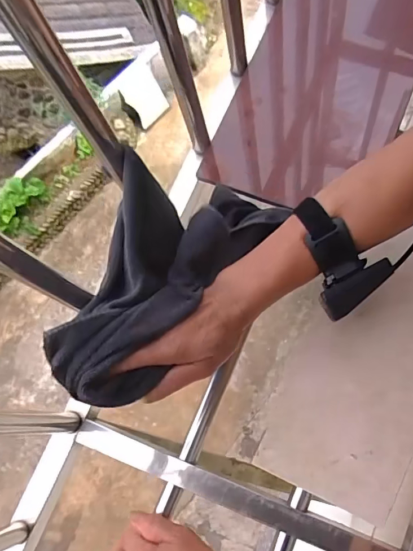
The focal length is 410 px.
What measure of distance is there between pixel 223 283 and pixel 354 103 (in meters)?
0.93

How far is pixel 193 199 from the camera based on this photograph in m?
0.52

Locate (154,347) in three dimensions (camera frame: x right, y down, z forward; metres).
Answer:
(-0.039, 0.059, 0.326)

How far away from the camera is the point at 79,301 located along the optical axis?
14.67 inches

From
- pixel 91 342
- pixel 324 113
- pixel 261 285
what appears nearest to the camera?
pixel 91 342

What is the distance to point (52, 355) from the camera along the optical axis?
329 mm

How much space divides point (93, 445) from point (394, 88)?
102.3cm

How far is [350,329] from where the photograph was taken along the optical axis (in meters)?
0.40

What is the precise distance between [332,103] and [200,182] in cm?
74.0

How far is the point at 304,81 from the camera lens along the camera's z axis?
988 mm

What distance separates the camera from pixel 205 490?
1.251 ft

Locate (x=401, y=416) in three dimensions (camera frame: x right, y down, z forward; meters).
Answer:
(0.192, 0.139, 0.358)

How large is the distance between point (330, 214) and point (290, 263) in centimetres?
5.2

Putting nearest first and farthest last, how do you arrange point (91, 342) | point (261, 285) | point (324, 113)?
point (91, 342)
point (261, 285)
point (324, 113)

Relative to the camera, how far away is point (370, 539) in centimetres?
33.8

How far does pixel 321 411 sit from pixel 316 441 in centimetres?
3.0

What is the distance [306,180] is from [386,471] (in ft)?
3.49

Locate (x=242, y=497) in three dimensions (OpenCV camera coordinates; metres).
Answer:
(0.035, 0.218, 0.368)

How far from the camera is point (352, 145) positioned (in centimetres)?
121.8

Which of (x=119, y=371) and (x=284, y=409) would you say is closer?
(x=119, y=371)

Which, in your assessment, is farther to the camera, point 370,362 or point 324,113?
point 324,113

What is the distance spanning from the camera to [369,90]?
106.5cm

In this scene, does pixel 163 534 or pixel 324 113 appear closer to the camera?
pixel 163 534
